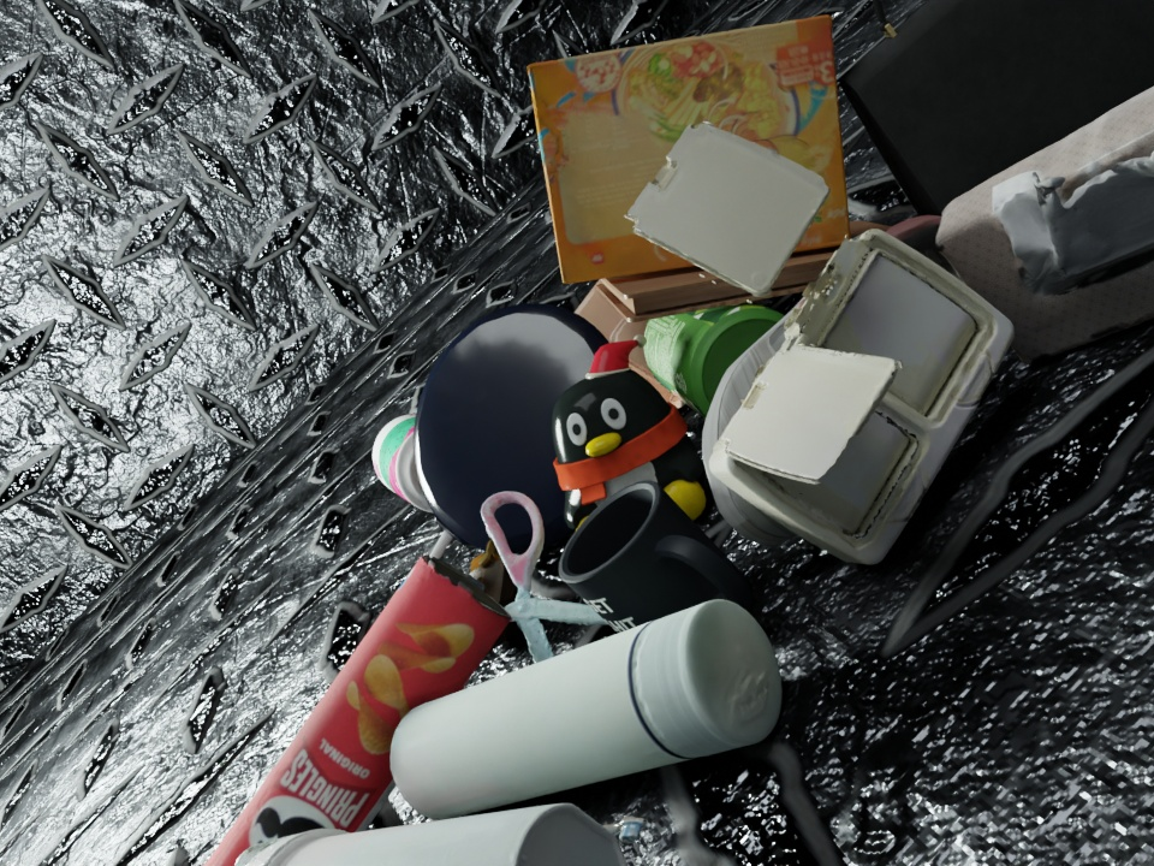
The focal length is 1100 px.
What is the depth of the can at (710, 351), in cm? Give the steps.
Edge pixels: (763, 305), (685, 404)
Real size parallel to the image plane ≈ 8.7 cm
Size in pixels = sqrt((763 - 685)^2 + (404 - 305)^2) = 126 px
Distance = focal length * real size / size in pixels = 1100 * 8.7 / 126 = 76.0 cm
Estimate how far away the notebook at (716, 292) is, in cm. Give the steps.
Edge pixels: (605, 294), (888, 227)
Real size parallel to the image plane ≈ 20.5 cm
Size in pixels = sqrt((888 - 605)^2 + (294 - 227)^2) = 291 px
Distance = focal length * real size / size in pixels = 1100 * 20.5 / 291 = 77.5 cm
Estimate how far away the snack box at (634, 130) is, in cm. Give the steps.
Edge pixels: (544, 177), (839, 130)
Real size parallel to the image plane ≈ 20.1 cm
Size in pixels = sqrt((839 - 544)^2 + (177 - 130)^2) = 299 px
Distance = focal length * real size / size in pixels = 1100 * 20.1 / 299 = 73.9 cm
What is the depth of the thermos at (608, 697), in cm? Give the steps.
Edge pixels: (388, 761), (778, 663)
Real size parallel to the image plane ≈ 20.3 cm
Size in pixels = sqrt((778 - 388)^2 + (761 - 663)^2) = 402 px
Distance = focal length * real size / size in pixels = 1100 * 20.3 / 402 = 55.5 cm
